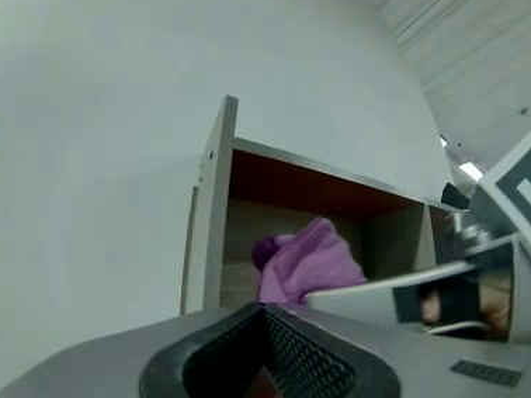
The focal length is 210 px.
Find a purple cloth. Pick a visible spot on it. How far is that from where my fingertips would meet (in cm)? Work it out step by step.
Where the fingertips would meet: at (276, 294), depth ≈ 11.0 cm
Purple cloth: at (311, 262), depth ≈ 14.6 cm
Forward = object depth - fingertip depth = 14.6 - 11.0 = 3.6 cm
Right of the fingertips ≈ 2.7 cm
Down from the fingertips ≈ -0.6 cm
Distance = √(forward² + right² + down²) = √(3.6² + 2.7² + (-0.6)²) = 4.5 cm
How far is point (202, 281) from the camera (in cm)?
13.4
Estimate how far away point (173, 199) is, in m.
0.274
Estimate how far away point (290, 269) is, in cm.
14.8
